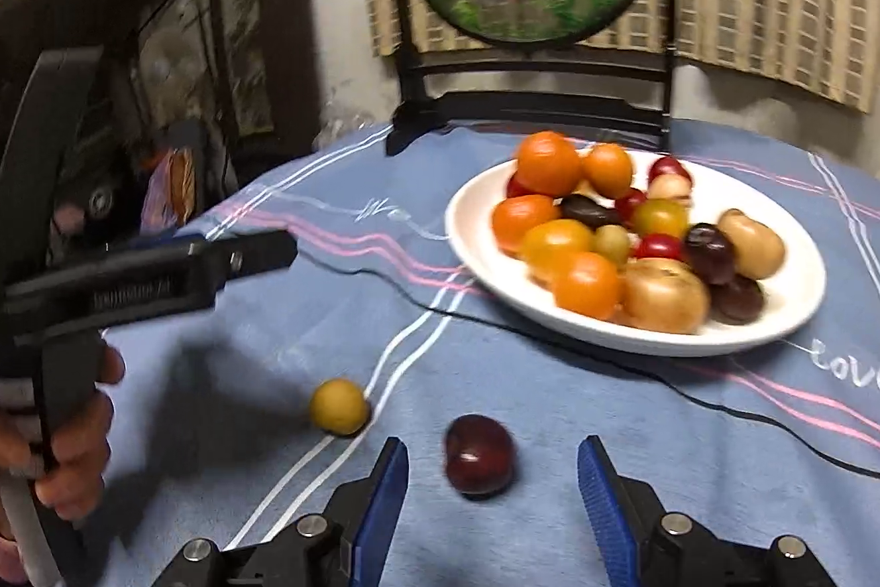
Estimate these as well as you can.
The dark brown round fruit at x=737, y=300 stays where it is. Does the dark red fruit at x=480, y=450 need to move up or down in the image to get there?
up
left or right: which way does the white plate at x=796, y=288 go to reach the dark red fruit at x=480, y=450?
left
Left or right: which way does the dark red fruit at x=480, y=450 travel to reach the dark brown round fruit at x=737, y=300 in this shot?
right
